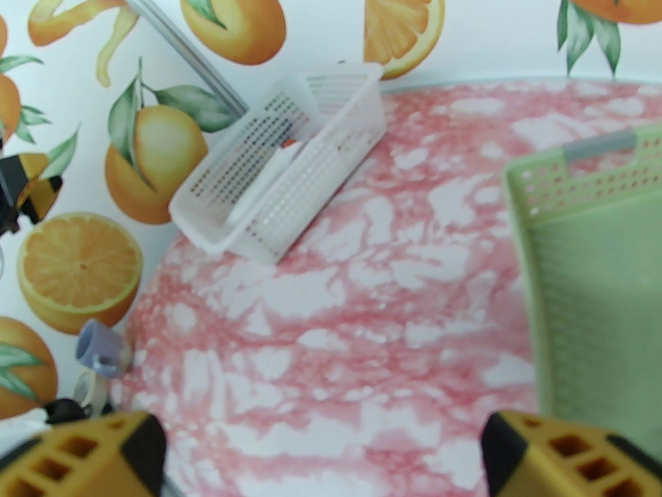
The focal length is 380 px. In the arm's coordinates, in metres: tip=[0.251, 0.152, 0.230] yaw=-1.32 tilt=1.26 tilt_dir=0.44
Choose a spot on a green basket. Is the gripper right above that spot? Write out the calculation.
Green basket: pixel (603, 185)
Going straight down, the gripper lands at: (476, 485)
Offset right in the image ≈ 0.195 m
Offset up in the image ≈ 0.206 m
Image right, in the arm's axes = (cos(yaw), sin(yaw)) = (cos(-1.32), sin(-1.32)) = (0.248, -0.969)
Image up, in the arm's axes = (-sin(yaw), cos(yaw)) = (0.969, 0.248)
Move = offset right × image right + offset up × image up = 0.195 × (0.248, -0.969) + 0.206 × (0.969, 0.248) = (0.248, -0.138) m
Goal = tip + move = (0.251, 0.152) + (0.248, -0.138) = (0.499, 0.014) m
Distance to move = √(0.248² + (-0.138)²) = 0.284 m
Lined up (within 0.02 m)? 0.284 ≥ 0.02, so no
